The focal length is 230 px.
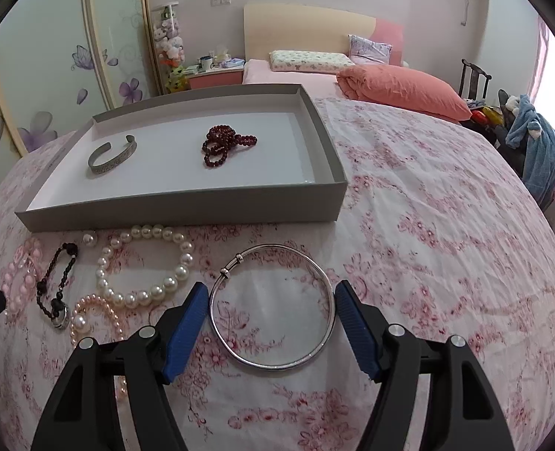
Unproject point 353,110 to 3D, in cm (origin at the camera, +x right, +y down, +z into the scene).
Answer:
(10.8, -16.3, 28.3)

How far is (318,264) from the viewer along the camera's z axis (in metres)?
0.135

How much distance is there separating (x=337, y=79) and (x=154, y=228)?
1.526 meters

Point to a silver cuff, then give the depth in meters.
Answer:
[114, 161], 0.196 meters

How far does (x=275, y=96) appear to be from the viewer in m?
0.265

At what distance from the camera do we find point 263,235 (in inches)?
5.84

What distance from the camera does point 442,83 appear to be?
844mm

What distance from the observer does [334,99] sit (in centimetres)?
30.8

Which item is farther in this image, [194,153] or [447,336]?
[194,153]

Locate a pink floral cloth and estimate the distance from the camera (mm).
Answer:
(440,247), 142 mm

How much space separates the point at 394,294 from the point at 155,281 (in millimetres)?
147

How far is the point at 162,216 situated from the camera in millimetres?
138

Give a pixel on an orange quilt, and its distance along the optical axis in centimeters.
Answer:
[403, 87], 82.7 centimeters

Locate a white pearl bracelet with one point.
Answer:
[145,269]

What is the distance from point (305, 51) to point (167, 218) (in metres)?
2.067

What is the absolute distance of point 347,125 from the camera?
0.250 metres

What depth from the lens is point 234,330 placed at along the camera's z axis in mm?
110

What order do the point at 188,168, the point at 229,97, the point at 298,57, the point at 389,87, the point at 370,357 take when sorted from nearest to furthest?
the point at 370,357
the point at 188,168
the point at 229,97
the point at 389,87
the point at 298,57

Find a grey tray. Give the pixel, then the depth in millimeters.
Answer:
(184, 210), 135 millimeters

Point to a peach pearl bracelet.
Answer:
(95,319)

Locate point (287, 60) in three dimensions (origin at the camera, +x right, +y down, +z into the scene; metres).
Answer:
(0.083, -1.214, 1.367)

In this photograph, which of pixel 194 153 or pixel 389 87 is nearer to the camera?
pixel 194 153

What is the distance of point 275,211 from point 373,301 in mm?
81
